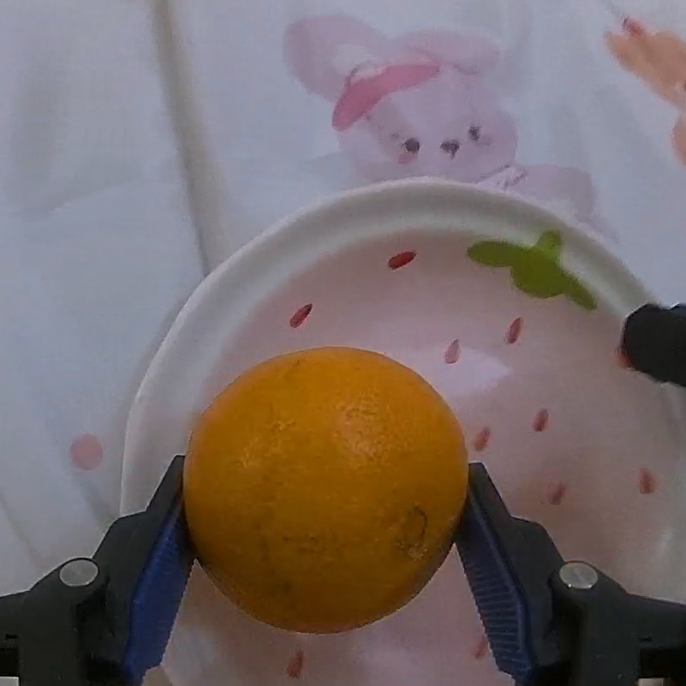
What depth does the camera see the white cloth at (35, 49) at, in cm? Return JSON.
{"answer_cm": 16.4}
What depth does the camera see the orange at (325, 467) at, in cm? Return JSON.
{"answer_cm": 9.1}
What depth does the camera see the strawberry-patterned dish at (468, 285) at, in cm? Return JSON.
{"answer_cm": 17.6}
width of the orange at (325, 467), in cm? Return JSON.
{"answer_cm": 5.6}
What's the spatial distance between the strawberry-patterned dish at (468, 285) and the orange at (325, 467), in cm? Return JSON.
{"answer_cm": 10.6}
